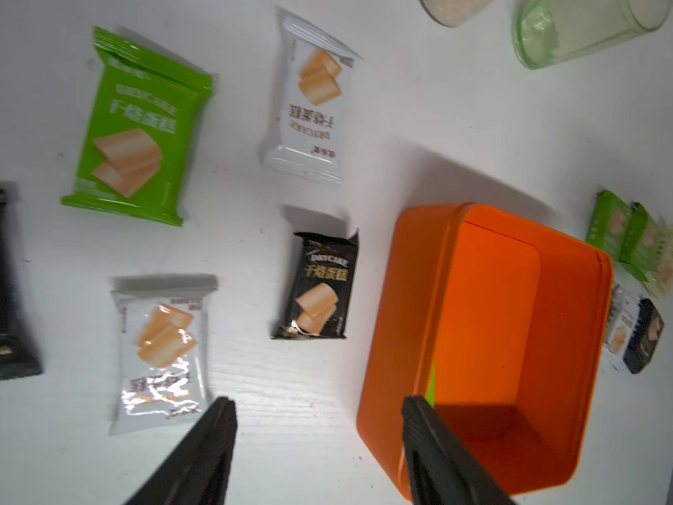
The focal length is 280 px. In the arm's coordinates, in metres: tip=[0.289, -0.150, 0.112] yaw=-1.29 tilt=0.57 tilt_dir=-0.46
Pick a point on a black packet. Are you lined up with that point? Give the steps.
Black packet: pixel (315, 314)
Spot straight below the gripper: (261, 319)
Error right in the image ≈ 0.031 m
Error up in the image ≈ 0.004 m
Image right, in the arm's axes = (cos(yaw), sin(yaw)) = (cos(-1.29), sin(-1.29)) = (0.277, -0.961)
Image up, in the arm's axes = (-sin(yaw), cos(yaw)) = (0.961, 0.277)
Move = error right · image right + error up · image up = 0.031 · (0.277, -0.961) + 0.004 · (0.961, 0.277) = (0.012, -0.029) m
Target = tip + move = (0.289, -0.150) + (0.012, -0.029) = (0.301, -0.179) m
Distance to move = √(0.012² + (-0.029)²) = 0.031 m
Lined up (within 0.02 m)? 0.031 ≥ 0.02, so no
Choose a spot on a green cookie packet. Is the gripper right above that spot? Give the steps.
Green cookie packet: pixel (153, 97)
Spot straight below the gripper: (261, 319)
Error right in the image ≈ -0.057 m
Error up in the image ≈ 0.120 m
Image right, in the arm's axes = (cos(yaw), sin(yaw)) = (cos(-1.29), sin(-1.29)) = (0.277, -0.961)
Image up, in the arm's axes = (-sin(yaw), cos(yaw)) = (0.961, 0.277)
Move = error right · image right + error up · image up = -0.057 · (0.277, -0.961) + 0.120 · (0.961, 0.277) = (0.100, 0.088) m
Target = tip + move = (0.289, -0.150) + (0.100, 0.088) = (0.389, -0.062) m
Distance to move = √(0.100² + 0.088²) = 0.133 m
Lined up (within 0.02 m)? 0.133 ≥ 0.02, so no
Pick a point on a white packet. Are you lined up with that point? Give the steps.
White packet: pixel (307, 155)
Spot straight below the gripper: (261, 319)
Error right in the image ≈ 0.028 m
Error up in the image ≈ 0.100 m
Image right, in the arm's axes = (cos(yaw), sin(yaw)) = (cos(-1.29), sin(-1.29)) = (0.277, -0.961)
Image up, in the arm's axes = (-sin(yaw), cos(yaw)) = (0.961, 0.277)
Move = error right · image right + error up · image up = 0.028 · (0.277, -0.961) + 0.100 · (0.961, 0.277) = (0.104, 0.001) m
Target = tip + move = (0.289, -0.150) + (0.104, 0.001) = (0.393, -0.149) m
Distance to move = √(0.104² + 0.001²) = 0.104 m
Lined up (within 0.02 m)? 0.104 ≥ 0.02, so no
